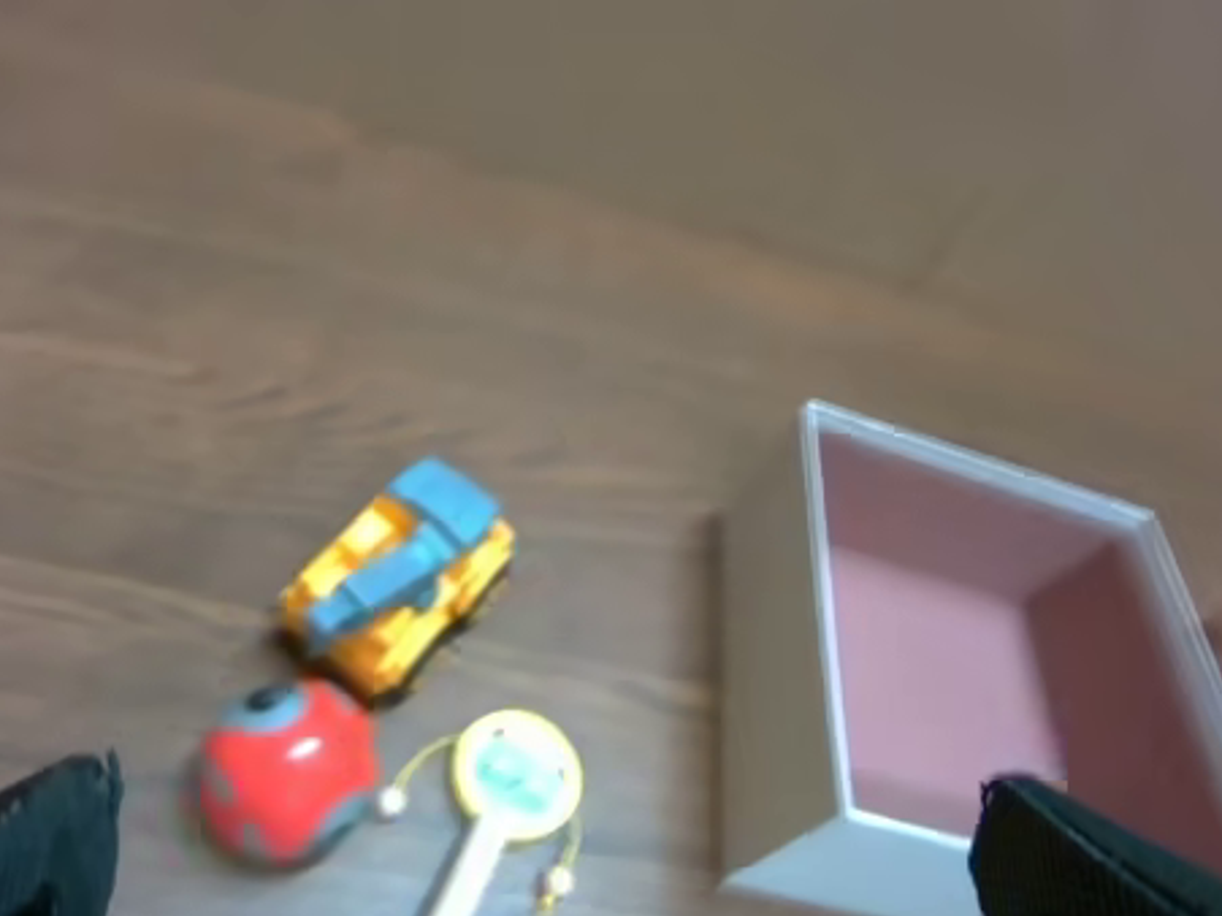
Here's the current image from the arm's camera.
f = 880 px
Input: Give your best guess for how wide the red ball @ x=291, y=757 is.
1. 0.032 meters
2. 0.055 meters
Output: 2.
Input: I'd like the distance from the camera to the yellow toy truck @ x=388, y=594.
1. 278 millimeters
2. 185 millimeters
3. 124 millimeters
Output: 1.
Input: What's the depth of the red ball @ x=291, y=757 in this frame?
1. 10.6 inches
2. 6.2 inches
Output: 1.
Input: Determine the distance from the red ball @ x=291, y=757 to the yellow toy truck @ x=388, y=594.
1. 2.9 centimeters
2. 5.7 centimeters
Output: 2.
